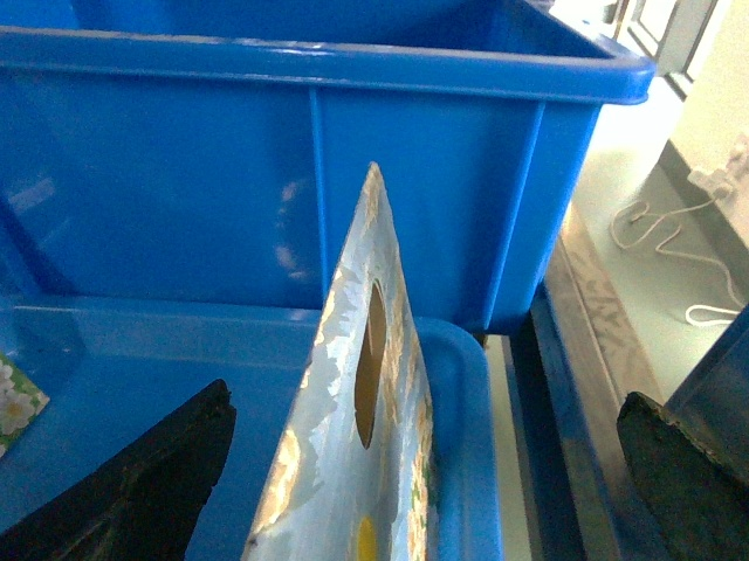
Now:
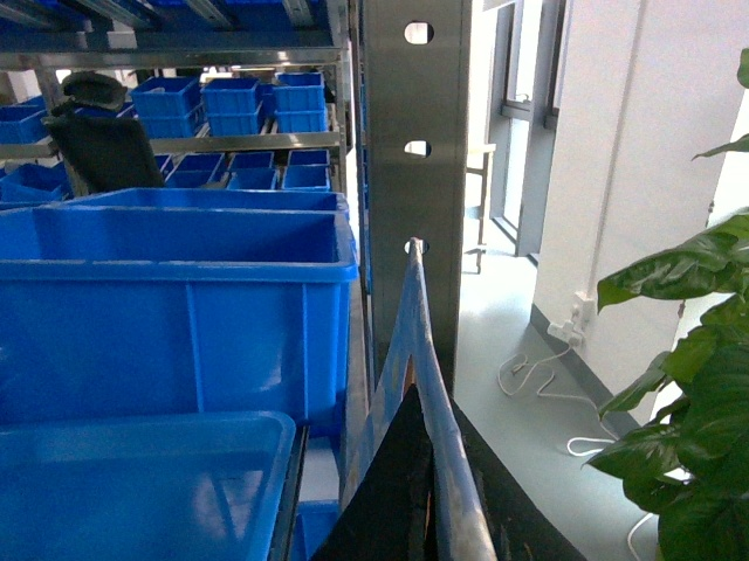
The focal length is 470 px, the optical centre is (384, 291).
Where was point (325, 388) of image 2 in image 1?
[526, 284]
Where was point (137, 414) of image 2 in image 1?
[230, 298]
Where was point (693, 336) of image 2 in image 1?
out of view
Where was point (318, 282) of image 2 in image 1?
[570, 100]
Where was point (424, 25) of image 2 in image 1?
out of view
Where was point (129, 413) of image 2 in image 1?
[219, 296]
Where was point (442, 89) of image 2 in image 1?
out of view
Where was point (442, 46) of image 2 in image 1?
out of view
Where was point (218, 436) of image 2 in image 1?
hidden
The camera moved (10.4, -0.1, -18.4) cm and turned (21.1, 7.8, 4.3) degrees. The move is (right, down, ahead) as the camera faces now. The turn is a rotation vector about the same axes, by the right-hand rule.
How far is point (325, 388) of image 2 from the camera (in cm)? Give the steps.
In image 1: (526, 284)
Lens distortion: small
Without the rotation = (526, 284) rotated by (-21.1, -7.8, -4.3) degrees = (470, 453)
Parallax in x = 470 - 325 = 145 px
Pixels from centre = 470 - 384 = 86 px
Depth = (focal length * move right - pixels from centre * move ahead) / parallax = (470 * 10.4 - 86 * (-18.4)) / 145 = (4888 - (-1582.4)) / 145 = 6470.4 / 145 = 44.6 cm
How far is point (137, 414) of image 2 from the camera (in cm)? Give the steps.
In image 1: (230, 298)
Lens distortion: small
Without the rotation = (230, 298) rotated by (-21.1, -7.8, -4.3) degrees = (146, 503)
Parallax in y = 503 - 414 = 89 px
Pixels from centre = 503 - 291 = 212 px
Depth = (focal length * move down - pixels from centre * move ahead) / parallax = (470 * (-0.1) - 212 * (-18.4)) / 89 = (-47 - (-3900.8)) / 89 = 3853.8 / 89 = 43.3 cm
